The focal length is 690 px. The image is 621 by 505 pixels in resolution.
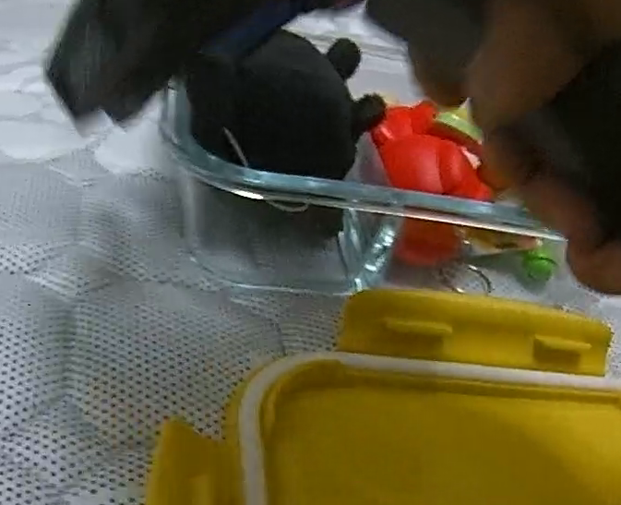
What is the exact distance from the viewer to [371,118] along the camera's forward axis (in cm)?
27.1

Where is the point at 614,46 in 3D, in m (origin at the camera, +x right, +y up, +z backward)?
(0.048, 0.034, -0.098)

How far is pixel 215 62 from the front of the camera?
0.231 meters

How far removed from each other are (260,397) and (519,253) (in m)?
0.161

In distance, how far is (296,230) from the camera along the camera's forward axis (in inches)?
10.66

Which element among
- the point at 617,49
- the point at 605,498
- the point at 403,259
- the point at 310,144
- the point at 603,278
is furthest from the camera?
the point at 403,259

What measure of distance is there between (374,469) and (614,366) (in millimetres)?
135

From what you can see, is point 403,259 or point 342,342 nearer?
point 342,342

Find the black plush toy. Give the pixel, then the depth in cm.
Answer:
(278,112), 24.8 cm

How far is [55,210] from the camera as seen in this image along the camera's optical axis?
25.7cm

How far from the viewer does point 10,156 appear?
0.915 feet

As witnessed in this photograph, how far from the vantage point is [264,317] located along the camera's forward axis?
0.239 m

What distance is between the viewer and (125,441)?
0.185 meters

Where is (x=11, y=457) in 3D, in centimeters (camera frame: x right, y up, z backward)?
(-8.1, -5.4, -17.0)

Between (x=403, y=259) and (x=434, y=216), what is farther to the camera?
(x=403, y=259)

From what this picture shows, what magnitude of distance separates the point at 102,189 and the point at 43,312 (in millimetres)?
75

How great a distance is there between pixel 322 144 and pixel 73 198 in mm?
101

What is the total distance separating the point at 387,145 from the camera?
283 mm

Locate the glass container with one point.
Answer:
(287,250)
